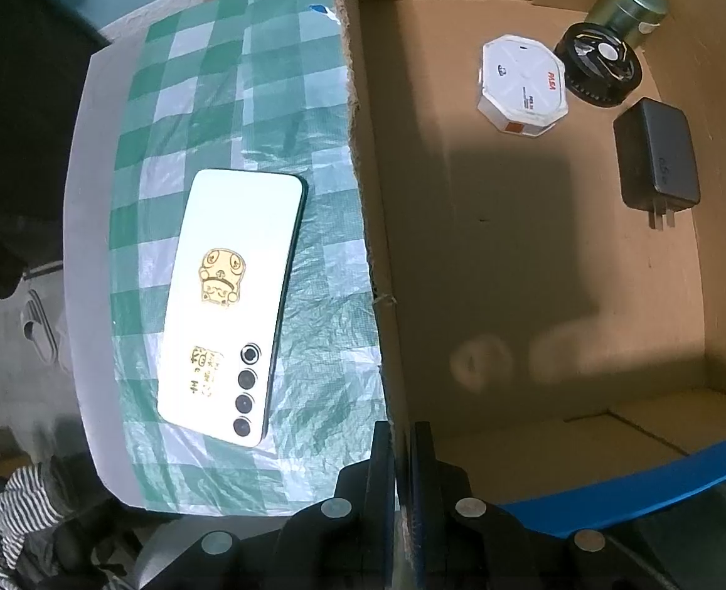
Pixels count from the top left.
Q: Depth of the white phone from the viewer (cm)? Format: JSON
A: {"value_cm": 22}
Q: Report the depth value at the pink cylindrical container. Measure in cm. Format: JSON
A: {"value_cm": null}
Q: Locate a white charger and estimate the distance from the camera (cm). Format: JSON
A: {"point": null, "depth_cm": null}
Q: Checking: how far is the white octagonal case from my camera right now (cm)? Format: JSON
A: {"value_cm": 19}
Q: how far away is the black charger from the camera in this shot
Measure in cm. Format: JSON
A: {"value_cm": 16}
